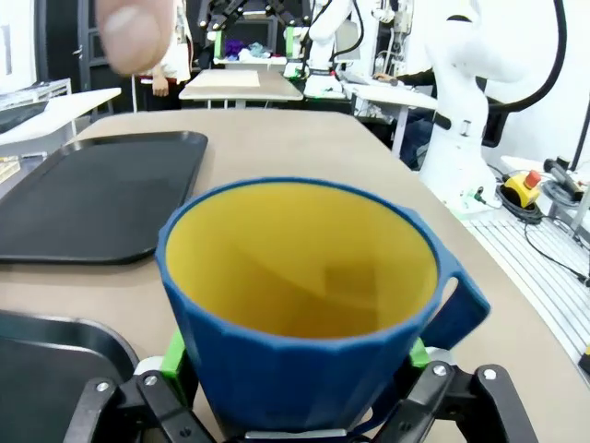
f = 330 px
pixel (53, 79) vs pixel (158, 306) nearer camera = pixel (158, 306)
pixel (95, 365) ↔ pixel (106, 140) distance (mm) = 452
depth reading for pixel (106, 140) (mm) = 497
